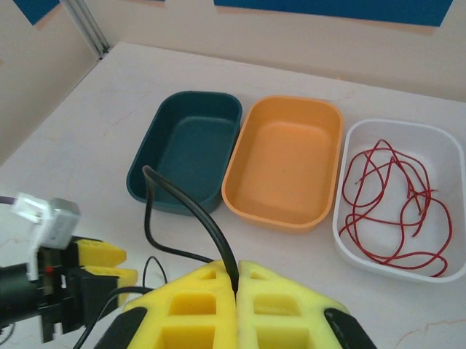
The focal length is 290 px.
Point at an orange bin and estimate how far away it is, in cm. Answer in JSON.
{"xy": [284, 156], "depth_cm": 52.5}
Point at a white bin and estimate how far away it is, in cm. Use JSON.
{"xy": [400, 125], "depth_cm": 45.5}
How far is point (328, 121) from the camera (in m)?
0.505
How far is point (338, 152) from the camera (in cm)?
43.9
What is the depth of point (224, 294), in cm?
7.0
